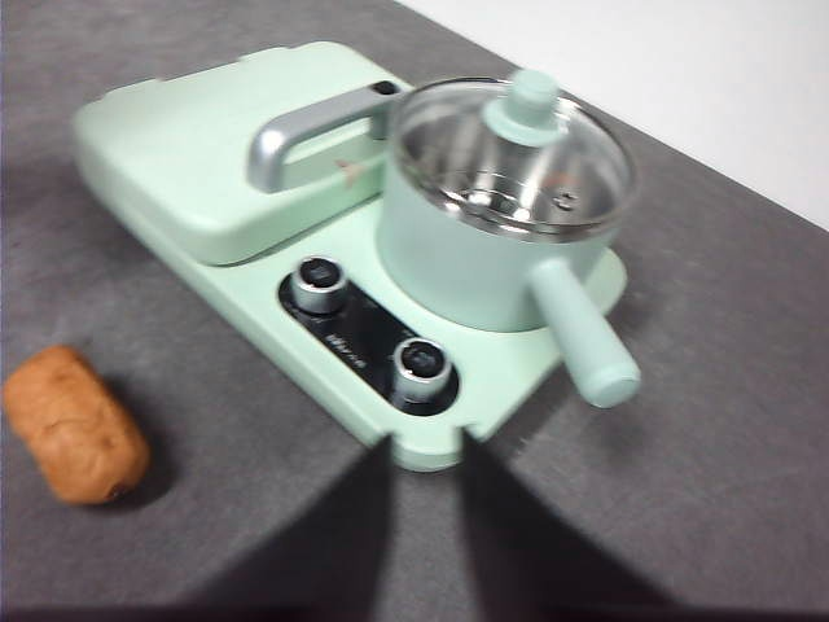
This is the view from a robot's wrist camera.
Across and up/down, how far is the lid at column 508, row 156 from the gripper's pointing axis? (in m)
Aligning the claw with the lid at column 508, row 156 in the gripper frame takes 0.050 m to the right and 0.030 m up.
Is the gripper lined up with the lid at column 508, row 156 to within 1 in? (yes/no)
No
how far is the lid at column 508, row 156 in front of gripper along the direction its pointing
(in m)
0.260 m or so.
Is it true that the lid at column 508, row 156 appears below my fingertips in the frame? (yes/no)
No.
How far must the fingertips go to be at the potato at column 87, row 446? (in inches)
My estimate: 9.3 in.
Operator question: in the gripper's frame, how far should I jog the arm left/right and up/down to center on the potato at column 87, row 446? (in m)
The gripper should go 0.165 m to the left and 0.094 m down.
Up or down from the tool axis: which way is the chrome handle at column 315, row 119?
Shift up.
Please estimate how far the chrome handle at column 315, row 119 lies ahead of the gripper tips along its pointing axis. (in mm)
About 284 mm, forward only.
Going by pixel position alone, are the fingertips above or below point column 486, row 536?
The fingertips appear above point column 486, row 536 in the 2D image.
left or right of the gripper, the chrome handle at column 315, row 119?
For the chrome handle at column 315, row 119, it's left.
